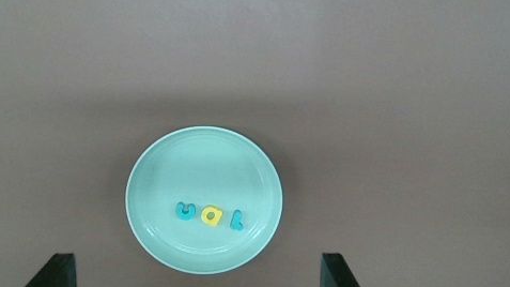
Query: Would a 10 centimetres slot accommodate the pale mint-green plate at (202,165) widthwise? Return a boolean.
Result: False
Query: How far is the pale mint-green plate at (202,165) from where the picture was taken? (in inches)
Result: About 21.1 inches.
